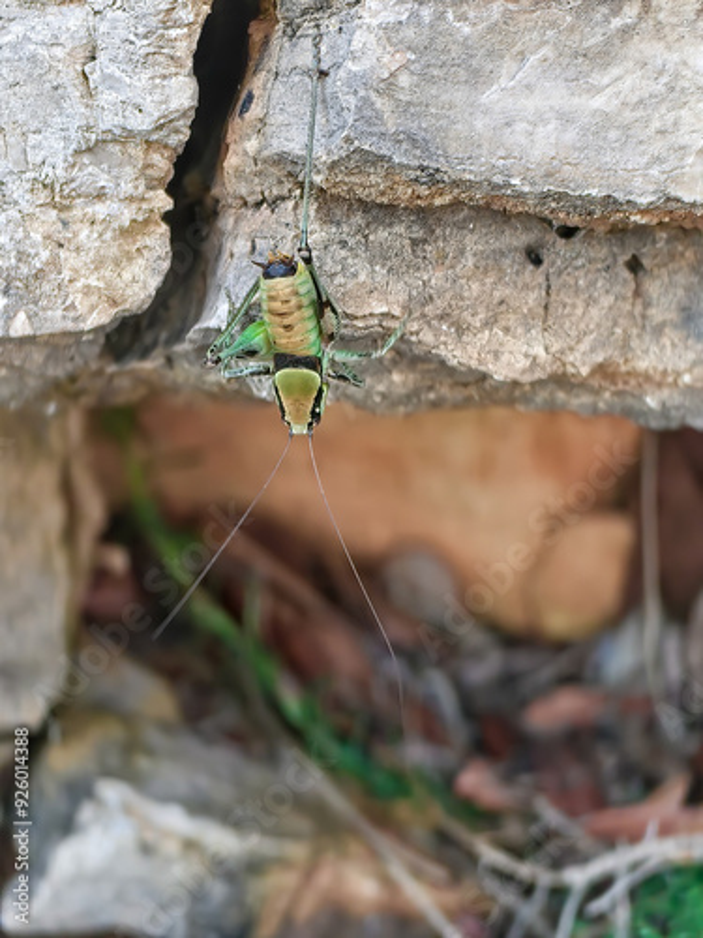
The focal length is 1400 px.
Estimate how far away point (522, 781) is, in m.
0.236
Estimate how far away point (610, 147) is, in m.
0.170
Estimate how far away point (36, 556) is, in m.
0.230
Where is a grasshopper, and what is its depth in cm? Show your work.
Location: (291, 321)
Edge pixels: (291, 434), (317, 36)
Size in the image = sqrt((317 - 291)**2 + (434 - 36)**2) = 399 px
True size ~ 5.2 cm
Depth = focal length * true size / size in the image = 1400 * 5.2 / 399 = 18.2 cm
